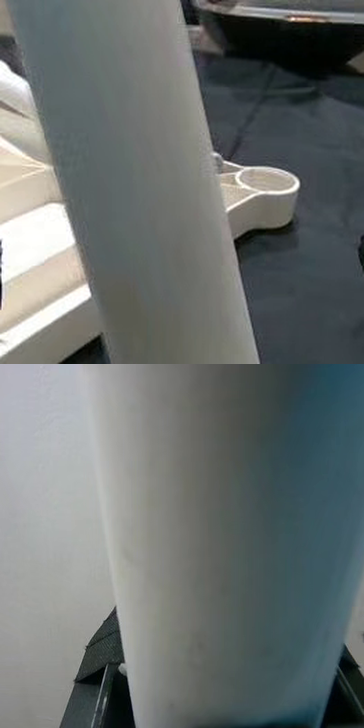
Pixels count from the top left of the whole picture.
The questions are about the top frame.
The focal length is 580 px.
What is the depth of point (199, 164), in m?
0.113
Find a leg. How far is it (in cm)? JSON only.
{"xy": [133, 214], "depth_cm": 11.0}
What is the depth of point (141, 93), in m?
0.105
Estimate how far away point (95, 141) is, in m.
0.107
